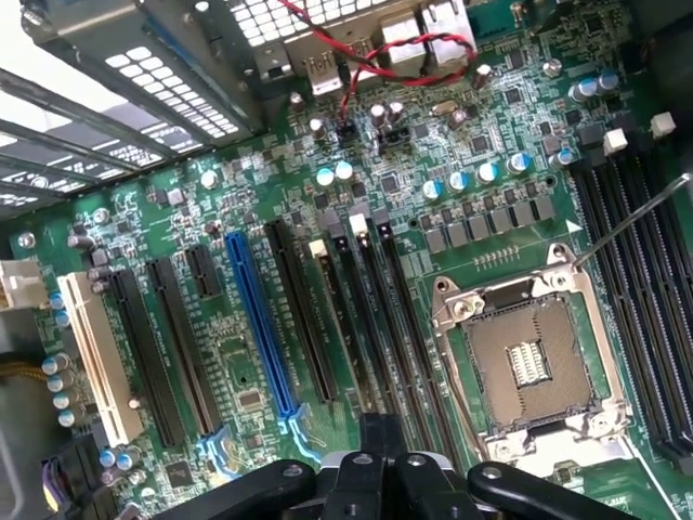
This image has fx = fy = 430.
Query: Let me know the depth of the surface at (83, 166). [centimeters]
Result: About 18.4 cm from the camera.
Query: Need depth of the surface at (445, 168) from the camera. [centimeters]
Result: It's 20.2 cm away.
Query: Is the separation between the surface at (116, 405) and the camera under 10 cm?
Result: nope
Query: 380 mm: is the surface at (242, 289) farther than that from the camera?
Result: nope
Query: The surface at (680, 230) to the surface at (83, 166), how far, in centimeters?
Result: I'd say 26.7 cm.
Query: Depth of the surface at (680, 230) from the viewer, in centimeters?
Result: Roughly 19.1 cm from the viewpoint.
